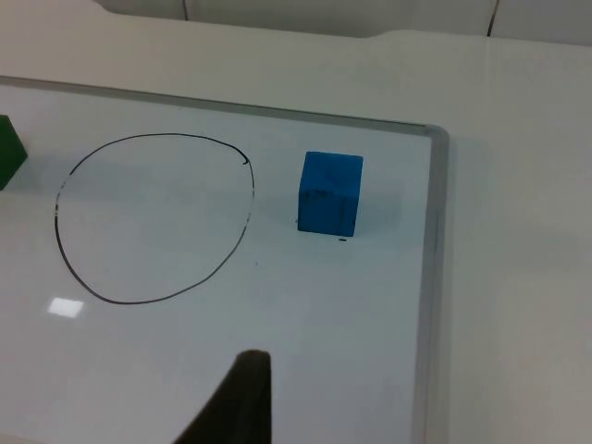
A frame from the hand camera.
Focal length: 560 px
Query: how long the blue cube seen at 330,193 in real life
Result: ~6.8 cm
